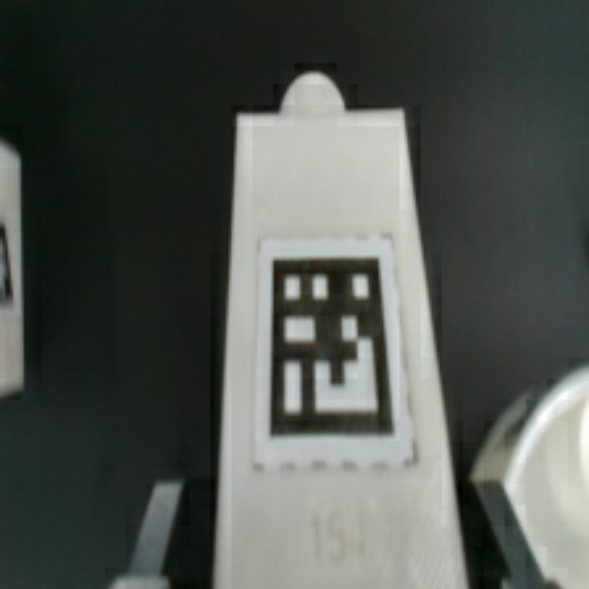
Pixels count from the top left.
The front-to-back separation from pixel x=127, y=464 back to pixel x=287, y=27 is 1.4 inches.
Seen from the camera, pixel x=22, y=135 lies at a depth of 7.5 inches.
From the viewpoint of this photo, pixel x=188, y=219 is 7.2 inches away.
In this image, the depth of pixel x=500, y=395 is roughly 6.6 inches.
The distance between the lens and pixel x=422, y=222 is 7.2 inches.
